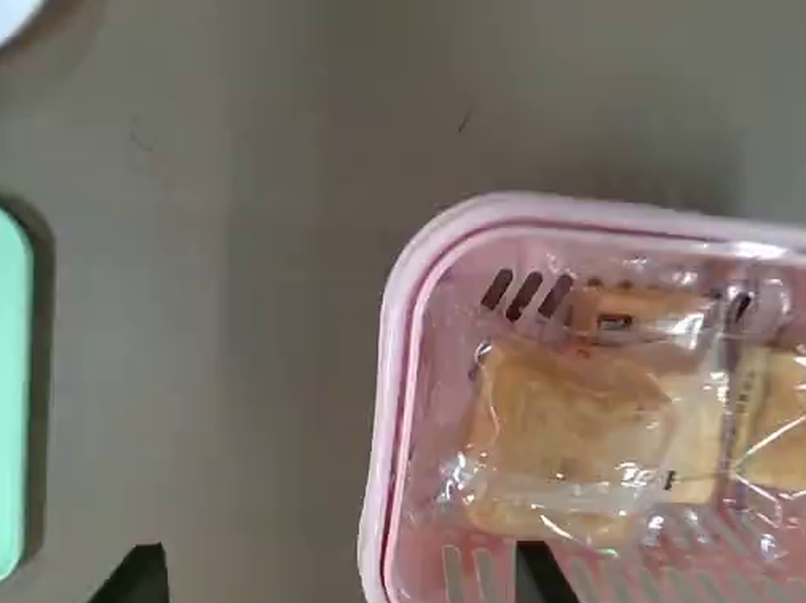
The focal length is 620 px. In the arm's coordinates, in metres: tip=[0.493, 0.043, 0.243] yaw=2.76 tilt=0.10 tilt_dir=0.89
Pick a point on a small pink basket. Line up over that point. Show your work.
Small pink basket: pixel (436, 578)
Where the gripper would land: (378, 342)
Error right in the picture ≈ 0.033 m
Error up in the picture ≈ -0.110 m
Picture right, in the arm's axes = (cos(yaw), sin(yaw)) = (cos(2.76), sin(2.76)) = (-0.928, 0.372)
Picture up, in the arm's axes = (-sin(yaw), cos(yaw)) = (-0.372, -0.928)
Move = error right × picture right + error up × picture up = 0.033 × (-0.928, 0.372) + (-0.110) × (-0.372, -0.928) = (0.010, 0.114) m
Target = tip + move = (0.493, 0.043) + (0.010, 0.114) = (0.503, 0.157) m
Length of the move = √(0.010² + 0.114²) = 0.114 m
Lined up before moving (within 0.02 m)? 0.114 ≥ 0.02, so no
